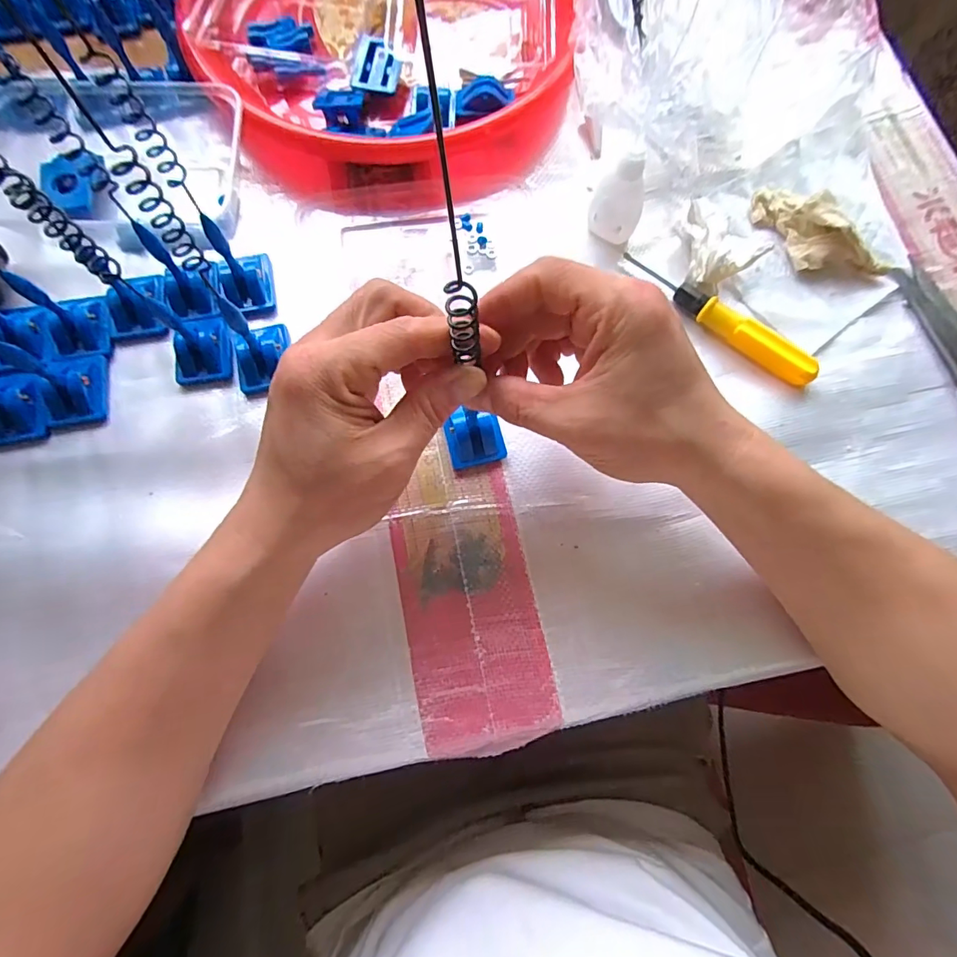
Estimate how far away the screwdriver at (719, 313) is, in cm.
31.4
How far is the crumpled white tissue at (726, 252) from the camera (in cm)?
32.3
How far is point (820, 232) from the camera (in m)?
0.311
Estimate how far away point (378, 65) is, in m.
0.354
